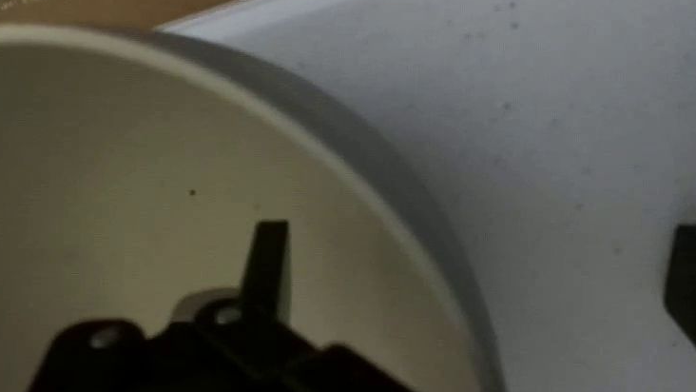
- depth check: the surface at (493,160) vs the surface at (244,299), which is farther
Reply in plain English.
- The farther one is the surface at (493,160).
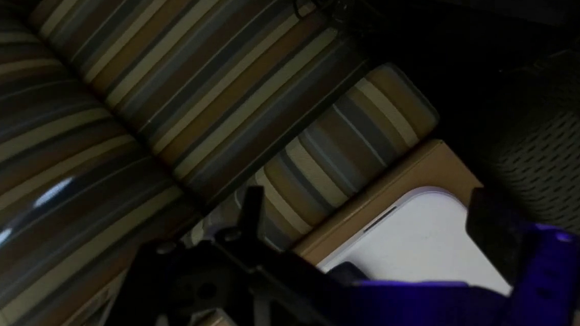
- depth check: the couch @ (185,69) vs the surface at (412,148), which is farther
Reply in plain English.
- The farther one is the couch @ (185,69).
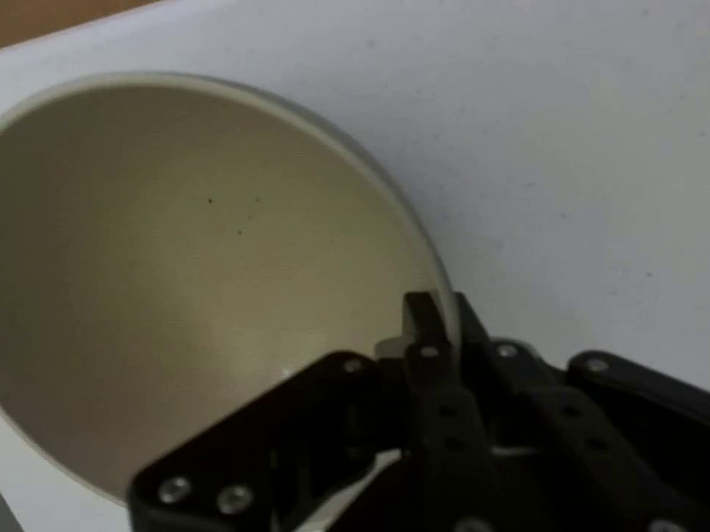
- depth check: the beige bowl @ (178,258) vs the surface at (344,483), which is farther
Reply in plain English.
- The farther one is the beige bowl @ (178,258).
